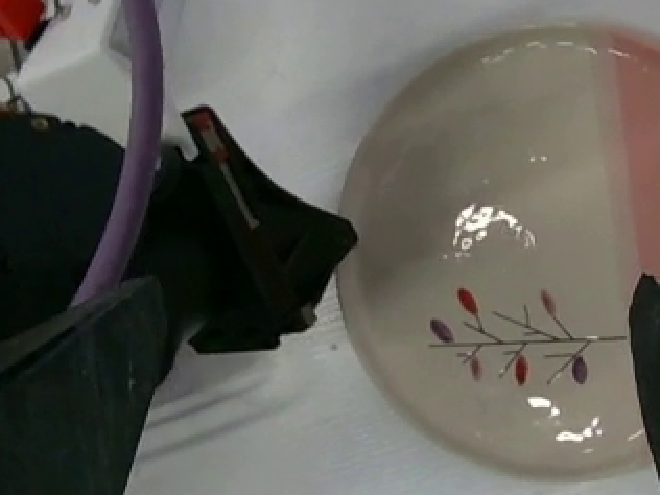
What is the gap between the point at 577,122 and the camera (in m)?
0.373

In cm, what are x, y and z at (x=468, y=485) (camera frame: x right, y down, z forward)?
(6.7, 11.3, 39.3)

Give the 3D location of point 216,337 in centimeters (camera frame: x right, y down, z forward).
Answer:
(-4.7, 3.7, 35.8)

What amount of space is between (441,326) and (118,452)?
0.919 feet

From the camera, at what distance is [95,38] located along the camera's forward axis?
0.278m

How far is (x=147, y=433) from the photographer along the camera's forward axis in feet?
1.587

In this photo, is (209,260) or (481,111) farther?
(481,111)

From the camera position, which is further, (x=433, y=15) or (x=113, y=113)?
(x=433, y=15)

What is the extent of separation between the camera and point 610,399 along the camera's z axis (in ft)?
1.182

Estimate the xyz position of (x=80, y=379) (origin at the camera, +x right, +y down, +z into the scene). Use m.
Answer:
(-0.035, 0.018, 0.122)

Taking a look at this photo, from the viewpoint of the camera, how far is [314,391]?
435 millimetres

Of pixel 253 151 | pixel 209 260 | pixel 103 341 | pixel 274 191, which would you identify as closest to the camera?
pixel 103 341

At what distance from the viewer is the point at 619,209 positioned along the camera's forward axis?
36.2 cm

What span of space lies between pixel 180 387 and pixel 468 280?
0.179 m

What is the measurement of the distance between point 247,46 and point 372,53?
0.079 m

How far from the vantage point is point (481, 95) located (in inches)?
15.67

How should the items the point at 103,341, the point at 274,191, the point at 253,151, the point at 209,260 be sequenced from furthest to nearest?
the point at 253,151, the point at 274,191, the point at 209,260, the point at 103,341

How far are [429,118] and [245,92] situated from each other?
11.3 centimetres

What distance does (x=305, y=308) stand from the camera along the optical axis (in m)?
0.331

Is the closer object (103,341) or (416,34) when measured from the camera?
(103,341)

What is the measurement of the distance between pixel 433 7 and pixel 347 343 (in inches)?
7.00

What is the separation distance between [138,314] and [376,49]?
0.310 meters

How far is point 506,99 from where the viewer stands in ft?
1.285
